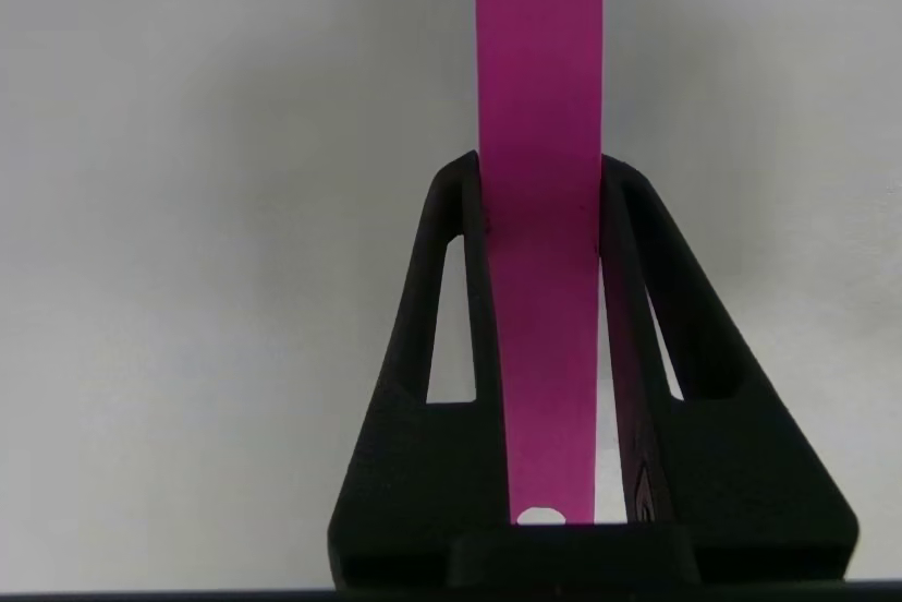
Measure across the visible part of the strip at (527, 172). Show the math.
Actual size ~ 1.9 cm
Edges: (480, 172), (601, 172)
Size in the image = 601 - 480 = 121 px
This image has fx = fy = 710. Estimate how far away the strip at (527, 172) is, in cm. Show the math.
Distance from the camera = focal length * actual size / size in the image = 710 * 1.9 / 121 = 11.1 cm
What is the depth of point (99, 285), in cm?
15.2
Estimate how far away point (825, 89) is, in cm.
14.1
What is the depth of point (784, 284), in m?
0.149
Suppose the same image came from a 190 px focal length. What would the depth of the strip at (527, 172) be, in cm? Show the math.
Distance from the camera = focal length * actual size / size in the image = 190 * 1.9 / 121 = 3.0 cm
